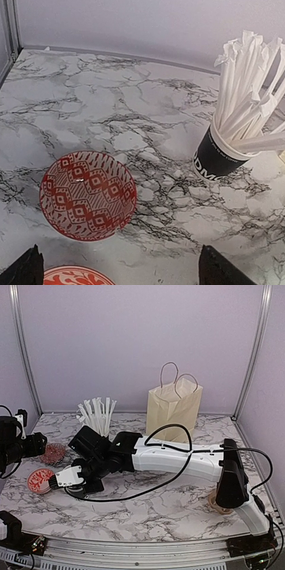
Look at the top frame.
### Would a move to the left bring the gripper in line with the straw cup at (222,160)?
no

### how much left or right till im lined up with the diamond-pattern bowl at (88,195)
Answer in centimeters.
left: 4.4 centimeters

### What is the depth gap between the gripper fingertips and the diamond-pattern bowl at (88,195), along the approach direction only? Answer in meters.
0.193 meters

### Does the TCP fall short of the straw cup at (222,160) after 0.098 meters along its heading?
yes

